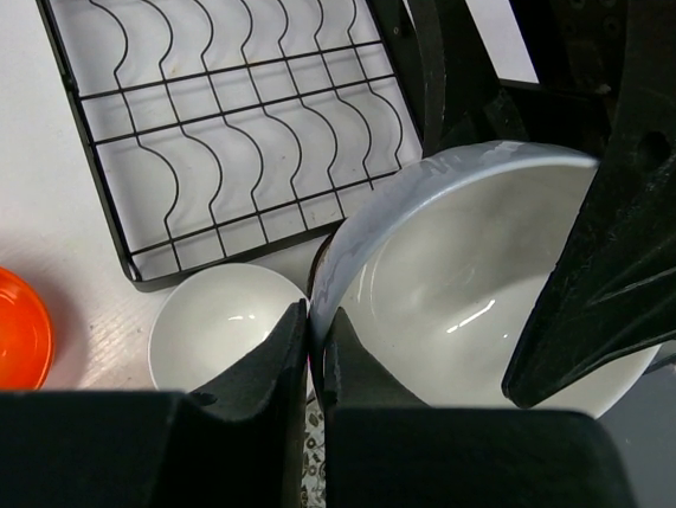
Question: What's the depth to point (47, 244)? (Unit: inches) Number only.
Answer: 13.8

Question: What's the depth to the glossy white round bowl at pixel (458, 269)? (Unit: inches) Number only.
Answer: 6.8

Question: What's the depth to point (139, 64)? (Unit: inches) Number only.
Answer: 14.9

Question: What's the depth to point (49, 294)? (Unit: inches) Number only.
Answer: 13.6

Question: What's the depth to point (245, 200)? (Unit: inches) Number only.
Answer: 15.3

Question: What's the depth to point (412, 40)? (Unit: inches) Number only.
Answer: 16.3

